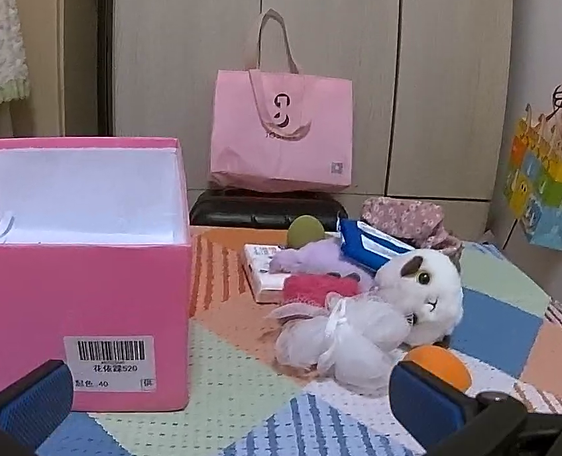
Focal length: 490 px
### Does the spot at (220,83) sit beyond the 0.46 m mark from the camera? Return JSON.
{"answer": true}

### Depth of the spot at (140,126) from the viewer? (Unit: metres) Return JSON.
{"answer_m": 1.155}

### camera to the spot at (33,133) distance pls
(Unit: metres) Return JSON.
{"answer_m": 1.232}

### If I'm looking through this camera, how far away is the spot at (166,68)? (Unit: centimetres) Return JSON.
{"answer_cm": 111.7}

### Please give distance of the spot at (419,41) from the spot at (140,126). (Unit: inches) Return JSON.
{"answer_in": 29.0}

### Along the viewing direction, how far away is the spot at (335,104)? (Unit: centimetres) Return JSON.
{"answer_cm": 110.4}

